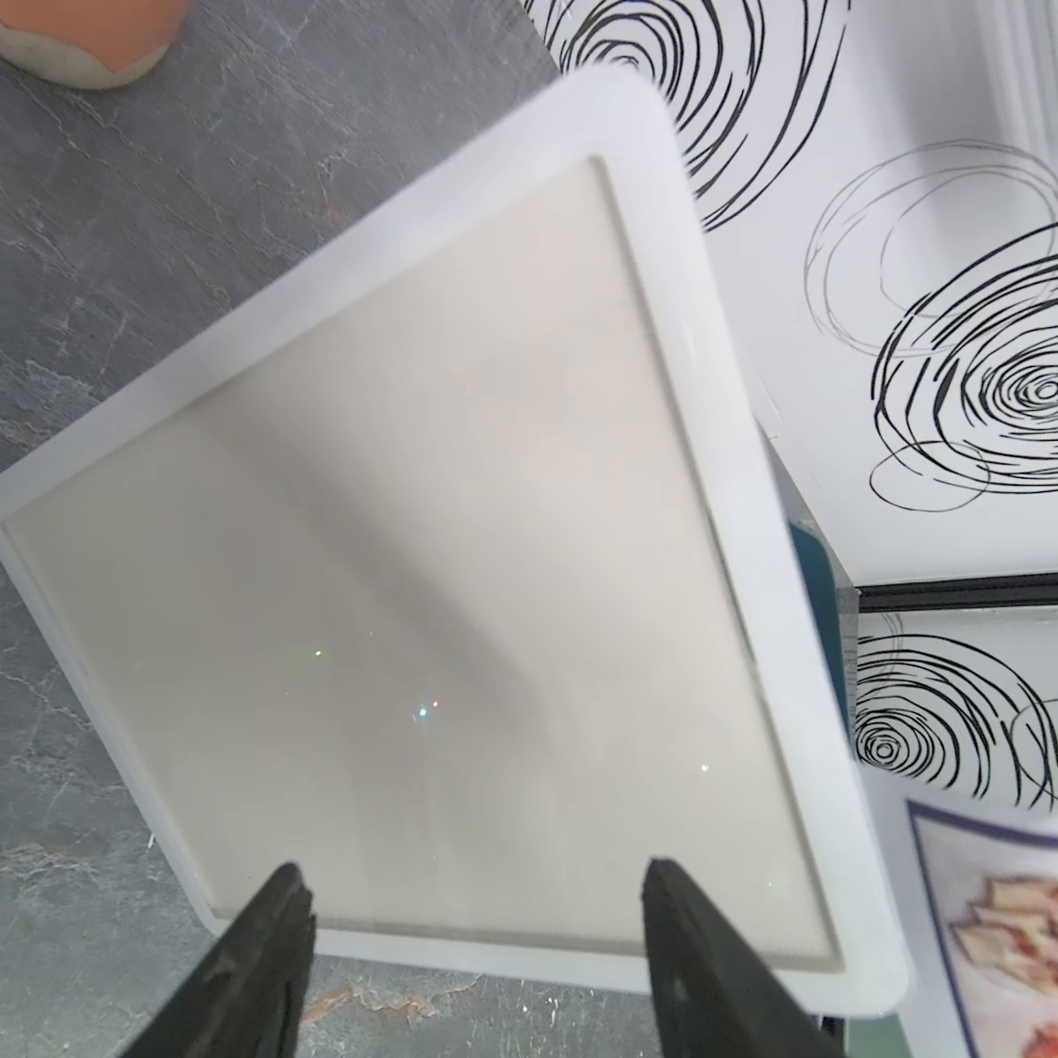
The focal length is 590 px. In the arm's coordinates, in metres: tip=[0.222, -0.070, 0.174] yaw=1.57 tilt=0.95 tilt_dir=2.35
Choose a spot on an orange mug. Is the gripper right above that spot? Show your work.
Orange mug: at (78, 41)
Going straight down, the gripper lands at: (196, 754)
Offset right in the picture: about -0.042 m
Offset up in the picture: about 0.218 m
Picture right, in the arm's axes = (cos(yaw), sin(yaw)) = (cos(1.57), sin(1.57)) = (0.001, 1.000)
Picture up, in the arm's axes = (-sin(yaw), cos(yaw)) = (-1.000, 0.001)
Move = offset right * picture right + offset up * picture up = -0.042 * (0.001, 1.000) + 0.218 * (-1.000, 0.001) = (-0.218, -0.042) m
Target = tip + move = (0.222, -0.070) + (-0.218, -0.042) = (0.004, -0.112) m
Distance to move = sqrt((-0.218)^2 + (-0.042)^2) = 0.222 m
Lined up (within 0.02 m)? 0.222 >= 0.02, so no
